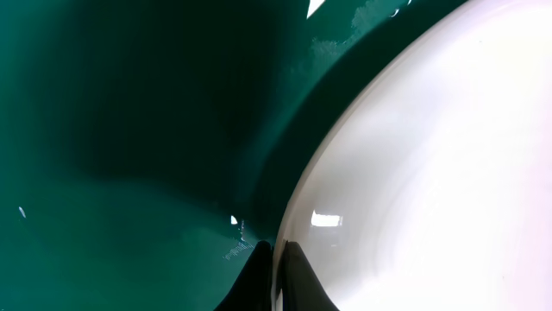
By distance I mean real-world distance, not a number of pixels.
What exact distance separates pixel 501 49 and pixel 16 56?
137 mm

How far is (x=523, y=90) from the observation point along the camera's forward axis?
92 mm

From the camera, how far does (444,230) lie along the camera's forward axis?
4.47 inches

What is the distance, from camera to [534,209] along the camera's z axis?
0.115 m

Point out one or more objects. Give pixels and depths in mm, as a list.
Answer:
- tray floor (129,173): 89 mm

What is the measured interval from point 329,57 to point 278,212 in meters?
0.055

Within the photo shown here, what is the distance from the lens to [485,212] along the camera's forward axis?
112mm

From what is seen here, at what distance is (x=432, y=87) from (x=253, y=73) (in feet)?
0.184

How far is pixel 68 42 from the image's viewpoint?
0.235ft

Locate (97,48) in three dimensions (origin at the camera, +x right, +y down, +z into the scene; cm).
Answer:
(-4.8, -2.8, 7.3)

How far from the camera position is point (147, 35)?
0.241 ft

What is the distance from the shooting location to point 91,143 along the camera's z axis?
0.274 ft

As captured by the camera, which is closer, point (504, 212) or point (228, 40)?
point (228, 40)

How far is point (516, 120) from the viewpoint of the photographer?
9.7 cm

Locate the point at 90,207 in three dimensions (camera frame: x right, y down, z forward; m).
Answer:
(-0.062, 0.017, 0.092)

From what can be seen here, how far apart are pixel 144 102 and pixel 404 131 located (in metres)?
0.081

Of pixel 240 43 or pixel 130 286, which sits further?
pixel 130 286
